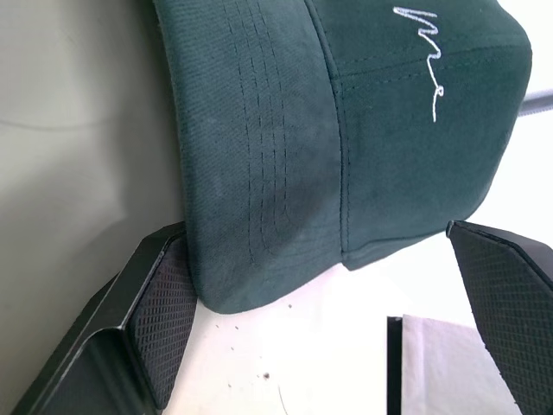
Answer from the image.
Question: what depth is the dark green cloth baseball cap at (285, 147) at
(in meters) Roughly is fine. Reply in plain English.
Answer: Along the camera's viewing axis, the dark green cloth baseball cap at (285, 147) is 0.10 m out.

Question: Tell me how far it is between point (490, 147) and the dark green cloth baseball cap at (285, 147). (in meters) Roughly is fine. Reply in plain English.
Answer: The Euclidean distance from point (490, 147) to the dark green cloth baseball cap at (285, 147) measures 0.12 m.

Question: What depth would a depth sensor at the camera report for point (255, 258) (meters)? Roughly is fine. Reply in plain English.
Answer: The z-distance from the camera to point (255, 258) is 0.10 m.

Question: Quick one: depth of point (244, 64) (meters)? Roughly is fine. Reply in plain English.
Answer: The distance from the camera to point (244, 64) is 0.08 m.

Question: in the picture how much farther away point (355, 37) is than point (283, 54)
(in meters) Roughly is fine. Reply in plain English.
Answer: From the viewpoint, point (355, 37) is farther than point (283, 54) by approximately 0.02 m.

